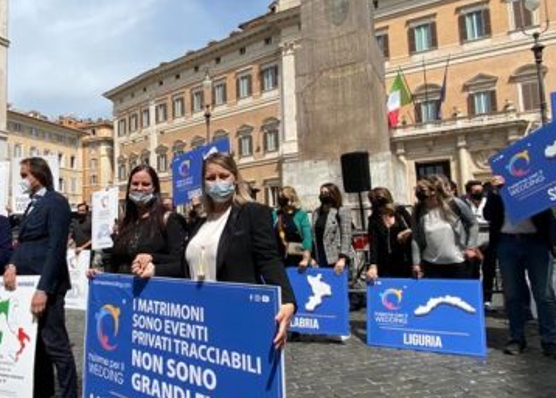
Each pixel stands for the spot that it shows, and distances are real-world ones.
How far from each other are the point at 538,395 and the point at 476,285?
1370mm

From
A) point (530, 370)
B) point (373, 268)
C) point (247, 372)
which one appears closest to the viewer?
point (247, 372)

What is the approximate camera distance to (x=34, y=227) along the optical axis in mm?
3231

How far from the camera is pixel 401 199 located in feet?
38.4

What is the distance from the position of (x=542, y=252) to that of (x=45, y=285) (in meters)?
4.57

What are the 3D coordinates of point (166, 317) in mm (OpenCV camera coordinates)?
(-547, 578, 2326)

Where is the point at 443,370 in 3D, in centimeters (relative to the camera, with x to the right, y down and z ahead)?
(140, 152, 466)

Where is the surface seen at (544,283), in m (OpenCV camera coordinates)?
(2.45, 0.80, 5.19)

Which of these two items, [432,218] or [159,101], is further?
[159,101]

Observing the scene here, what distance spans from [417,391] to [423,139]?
2929 cm

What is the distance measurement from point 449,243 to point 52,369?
4117mm

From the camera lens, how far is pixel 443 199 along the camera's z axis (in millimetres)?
5693

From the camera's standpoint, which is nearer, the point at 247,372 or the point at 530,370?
the point at 247,372

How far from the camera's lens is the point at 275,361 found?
1920mm

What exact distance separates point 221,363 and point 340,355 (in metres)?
3.36

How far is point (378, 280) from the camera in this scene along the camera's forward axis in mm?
5698

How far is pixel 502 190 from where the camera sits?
17.5ft

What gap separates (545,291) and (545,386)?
3.95 feet

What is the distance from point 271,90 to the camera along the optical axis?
127 ft

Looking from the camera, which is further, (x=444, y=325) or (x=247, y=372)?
(x=444, y=325)

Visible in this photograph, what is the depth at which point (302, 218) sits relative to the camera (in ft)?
21.0

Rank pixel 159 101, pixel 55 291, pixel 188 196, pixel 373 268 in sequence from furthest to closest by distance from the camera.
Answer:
pixel 159 101 → pixel 188 196 → pixel 373 268 → pixel 55 291

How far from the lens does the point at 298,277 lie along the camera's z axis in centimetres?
605
